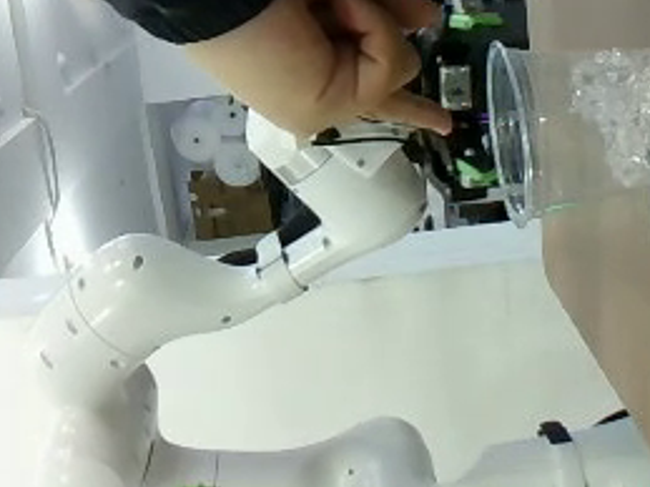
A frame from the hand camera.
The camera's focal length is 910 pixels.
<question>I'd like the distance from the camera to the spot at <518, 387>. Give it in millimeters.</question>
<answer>roughly 2013 mm</answer>
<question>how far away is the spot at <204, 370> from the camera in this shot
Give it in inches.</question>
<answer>roughly 78 in</answer>
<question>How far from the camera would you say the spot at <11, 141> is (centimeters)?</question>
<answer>roughly 379 cm</answer>
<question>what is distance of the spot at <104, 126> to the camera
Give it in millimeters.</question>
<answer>roughly 5197 mm</answer>
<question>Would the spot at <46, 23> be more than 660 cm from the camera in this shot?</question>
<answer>no</answer>
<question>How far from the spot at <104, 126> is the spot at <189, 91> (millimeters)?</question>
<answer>roughly 1215 mm</answer>
